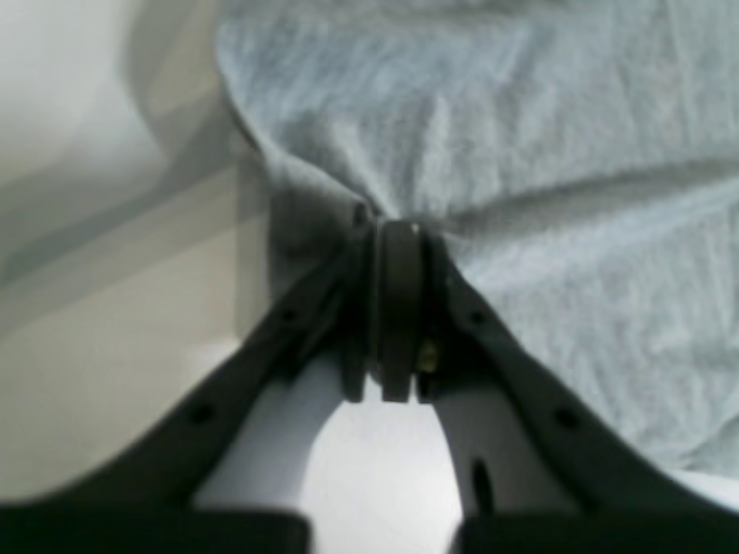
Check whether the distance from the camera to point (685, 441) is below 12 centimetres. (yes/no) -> No.
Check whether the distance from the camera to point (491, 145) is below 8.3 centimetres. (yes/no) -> No.
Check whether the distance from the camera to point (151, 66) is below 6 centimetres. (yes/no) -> No.
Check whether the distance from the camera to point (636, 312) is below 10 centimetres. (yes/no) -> No.
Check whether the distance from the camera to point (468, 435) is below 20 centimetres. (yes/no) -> Yes.
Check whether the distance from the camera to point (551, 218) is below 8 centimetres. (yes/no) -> No.
